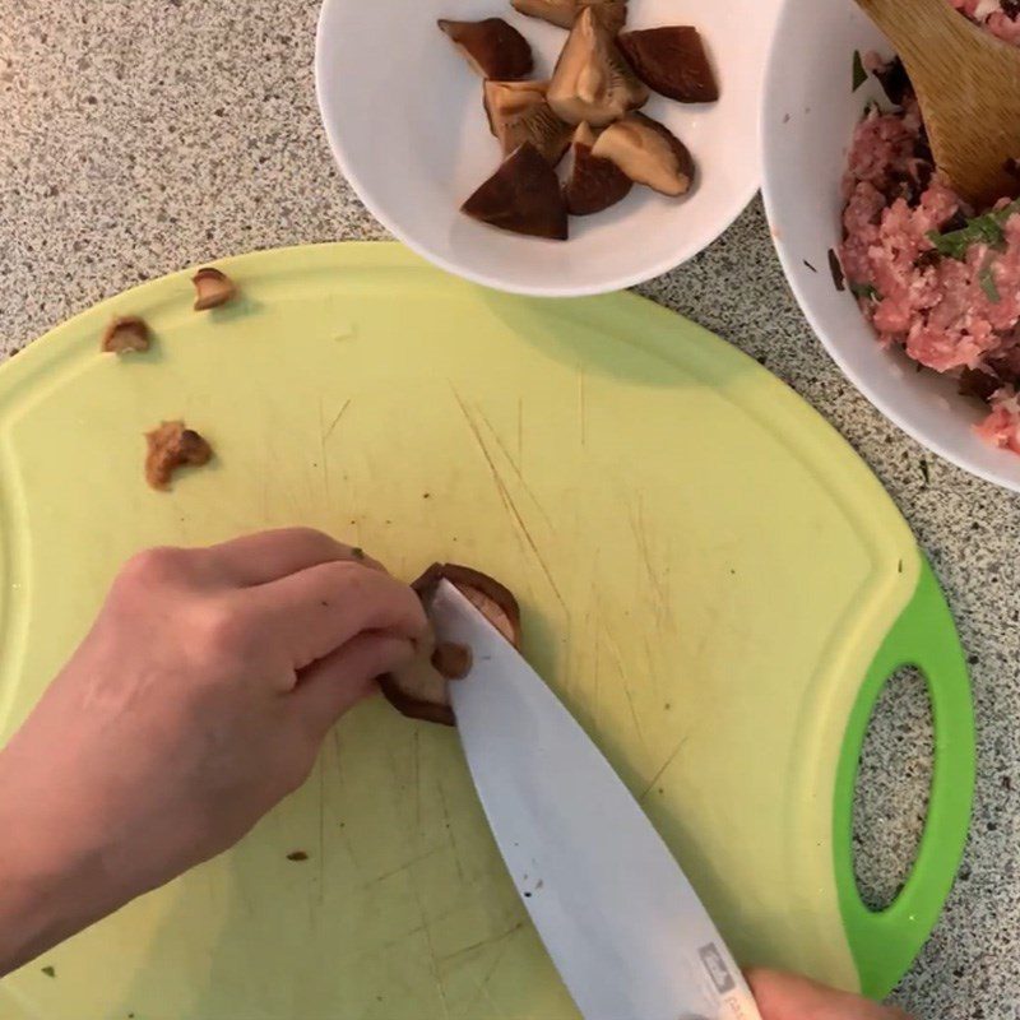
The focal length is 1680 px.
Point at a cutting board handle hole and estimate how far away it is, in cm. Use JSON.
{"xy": [891, 788], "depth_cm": 54.5}
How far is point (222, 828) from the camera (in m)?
0.505
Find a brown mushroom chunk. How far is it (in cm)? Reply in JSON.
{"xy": [448, 658], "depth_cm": 52.4}
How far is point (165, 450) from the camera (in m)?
0.551
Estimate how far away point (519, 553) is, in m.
0.549
